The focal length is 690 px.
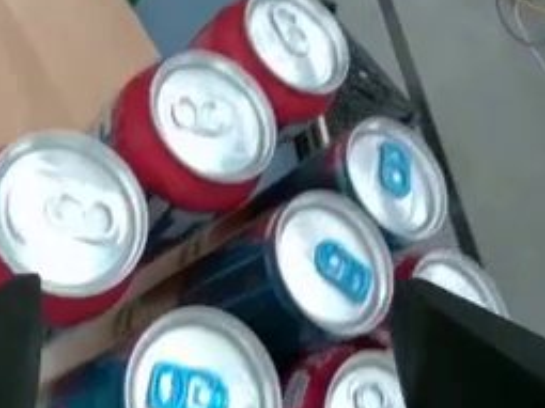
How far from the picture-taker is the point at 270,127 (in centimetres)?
26.9

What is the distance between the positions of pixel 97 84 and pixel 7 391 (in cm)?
31.8

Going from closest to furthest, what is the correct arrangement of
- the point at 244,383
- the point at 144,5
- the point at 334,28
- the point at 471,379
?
the point at 471,379 → the point at 244,383 → the point at 334,28 → the point at 144,5

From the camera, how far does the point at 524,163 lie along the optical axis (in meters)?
2.510

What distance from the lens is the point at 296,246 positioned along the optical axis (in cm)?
24.3

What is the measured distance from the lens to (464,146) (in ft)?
7.716

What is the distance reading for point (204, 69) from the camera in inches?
10.26

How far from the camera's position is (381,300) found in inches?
9.97

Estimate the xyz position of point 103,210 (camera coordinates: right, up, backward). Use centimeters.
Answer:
(-5.4, -0.2, -21.4)

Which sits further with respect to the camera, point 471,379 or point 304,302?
point 304,302

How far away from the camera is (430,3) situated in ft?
8.433

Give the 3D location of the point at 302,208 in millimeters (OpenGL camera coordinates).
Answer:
(9, -1, -251)

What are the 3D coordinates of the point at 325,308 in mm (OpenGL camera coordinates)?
(17, -35, -240)

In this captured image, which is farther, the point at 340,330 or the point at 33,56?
the point at 33,56

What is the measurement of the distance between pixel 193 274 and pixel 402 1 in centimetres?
235.3

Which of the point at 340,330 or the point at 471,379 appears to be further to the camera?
the point at 340,330

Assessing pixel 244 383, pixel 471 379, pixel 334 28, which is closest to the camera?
pixel 471 379

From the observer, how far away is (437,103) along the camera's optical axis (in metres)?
2.351

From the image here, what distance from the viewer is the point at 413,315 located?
101 mm

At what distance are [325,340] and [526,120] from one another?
2.555 meters

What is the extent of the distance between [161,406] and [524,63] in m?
2.817

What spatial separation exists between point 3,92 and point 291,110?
153 millimetres

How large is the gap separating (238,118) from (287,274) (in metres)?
0.064
